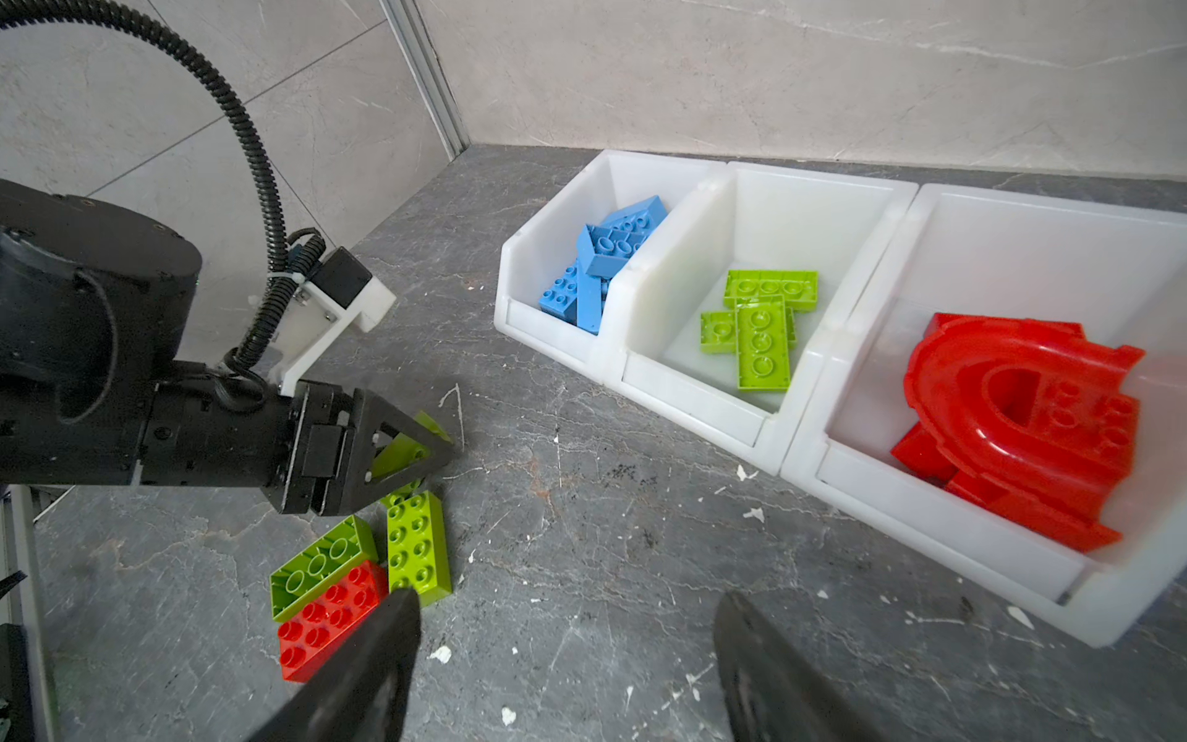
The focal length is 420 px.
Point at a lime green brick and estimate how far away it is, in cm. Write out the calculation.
Pixel: (764, 362)
Endpoints: (760, 299), (765, 390)
Apparent span = sqrt((765 - 760)^2 + (390 - 299)^2) = 91 px
Physical span ≈ 6.2 cm
Depth = focal length * physical span / apparent span = 420 * 6.2 / 91 = 28.6 cm
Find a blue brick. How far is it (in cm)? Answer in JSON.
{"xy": [562, 295], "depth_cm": 36.4}
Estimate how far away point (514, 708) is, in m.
0.218
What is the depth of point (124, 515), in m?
0.394
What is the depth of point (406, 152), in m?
0.709
